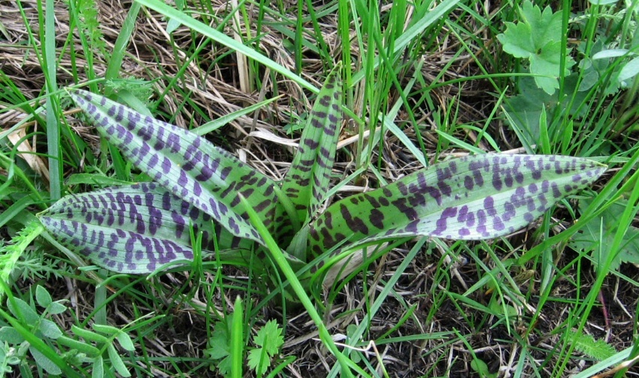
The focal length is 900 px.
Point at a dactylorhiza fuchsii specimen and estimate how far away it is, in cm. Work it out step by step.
Position in the image: (288, 201)
Edges: (40, 215), (604, 170)
Size in the image = sqrt((604 - 40)**2 + (215 - 170)**2) = 566 px
Physical size ~ 22.0 cm
Depth = focal length * physical size / size in the image = 900 * 22.0 / 566 = 35.0 cm
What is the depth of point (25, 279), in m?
0.376
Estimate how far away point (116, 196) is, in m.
0.352
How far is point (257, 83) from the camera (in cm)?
45.9
